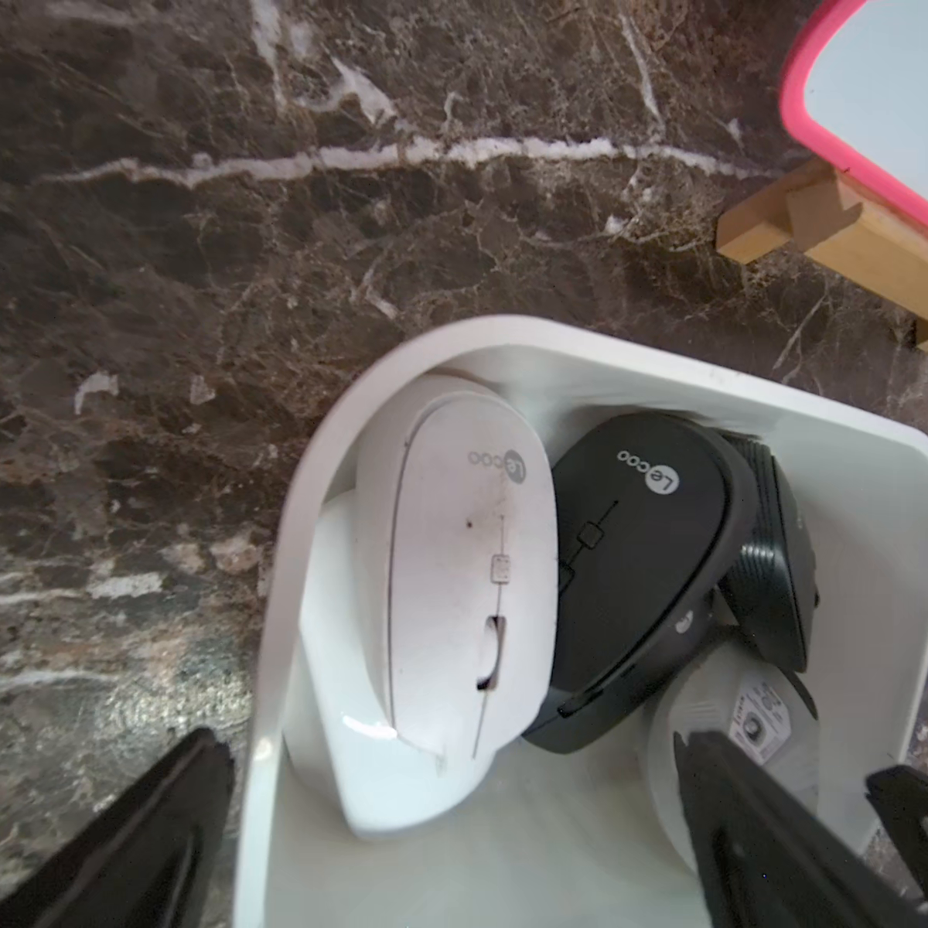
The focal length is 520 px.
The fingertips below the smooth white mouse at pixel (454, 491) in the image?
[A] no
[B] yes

B

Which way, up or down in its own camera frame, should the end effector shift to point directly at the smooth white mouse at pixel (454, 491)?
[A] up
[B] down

A

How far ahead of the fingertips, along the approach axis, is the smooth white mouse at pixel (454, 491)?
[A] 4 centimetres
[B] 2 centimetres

A

